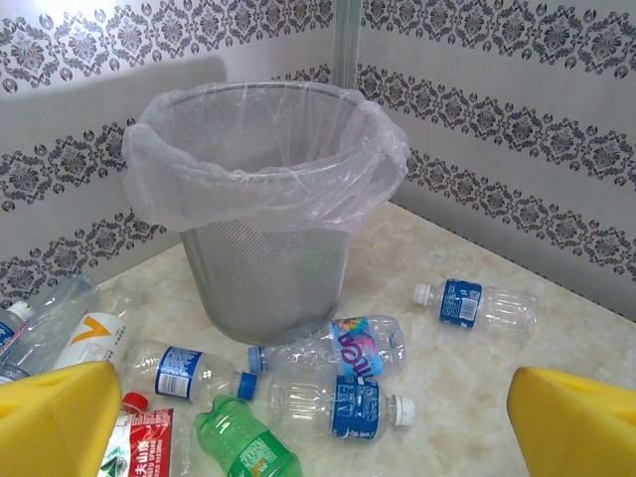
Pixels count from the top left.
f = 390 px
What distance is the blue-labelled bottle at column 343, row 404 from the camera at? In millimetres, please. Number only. 413
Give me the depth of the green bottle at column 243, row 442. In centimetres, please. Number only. 38.1
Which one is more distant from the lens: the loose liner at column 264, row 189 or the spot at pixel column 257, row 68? spot at pixel column 257, row 68
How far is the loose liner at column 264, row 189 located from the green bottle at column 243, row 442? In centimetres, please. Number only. 24.8
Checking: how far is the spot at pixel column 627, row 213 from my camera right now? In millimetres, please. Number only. 556
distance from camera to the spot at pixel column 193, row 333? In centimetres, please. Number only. 55.2
